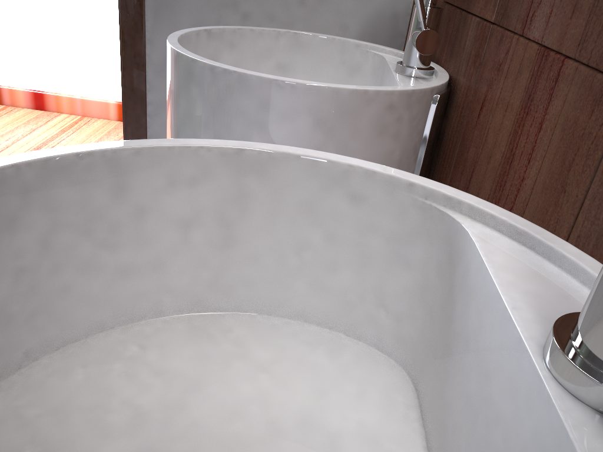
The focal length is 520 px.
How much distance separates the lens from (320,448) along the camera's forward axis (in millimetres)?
347

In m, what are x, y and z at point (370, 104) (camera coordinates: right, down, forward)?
(0.08, -0.14, 0.62)

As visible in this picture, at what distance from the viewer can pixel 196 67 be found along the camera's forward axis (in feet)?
2.11

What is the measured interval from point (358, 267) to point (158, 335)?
17 centimetres

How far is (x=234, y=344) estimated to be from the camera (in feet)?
1.40

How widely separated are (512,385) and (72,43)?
10.1 feet

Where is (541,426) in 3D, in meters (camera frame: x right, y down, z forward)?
(0.10, 0.08, 0.22)

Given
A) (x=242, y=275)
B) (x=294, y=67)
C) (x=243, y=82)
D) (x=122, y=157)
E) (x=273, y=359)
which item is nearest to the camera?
(x=122, y=157)

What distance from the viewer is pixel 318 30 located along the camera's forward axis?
3.96 feet

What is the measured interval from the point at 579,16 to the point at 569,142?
0.10 meters

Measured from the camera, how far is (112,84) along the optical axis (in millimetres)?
2891

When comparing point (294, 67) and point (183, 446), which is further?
point (294, 67)

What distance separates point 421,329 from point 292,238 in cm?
12

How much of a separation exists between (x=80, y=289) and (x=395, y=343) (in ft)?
0.81

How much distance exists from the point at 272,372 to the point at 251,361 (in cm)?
2

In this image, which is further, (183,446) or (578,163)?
(578,163)

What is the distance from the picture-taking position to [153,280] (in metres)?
0.42

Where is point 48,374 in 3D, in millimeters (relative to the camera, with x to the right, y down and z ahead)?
(-181, 106, 374)

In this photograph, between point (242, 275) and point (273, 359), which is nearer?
point (273, 359)

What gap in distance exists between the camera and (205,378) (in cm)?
39

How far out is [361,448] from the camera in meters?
0.35

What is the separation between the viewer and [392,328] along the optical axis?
0.42 metres

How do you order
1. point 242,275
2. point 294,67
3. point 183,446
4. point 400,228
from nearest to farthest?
point 183,446
point 400,228
point 242,275
point 294,67
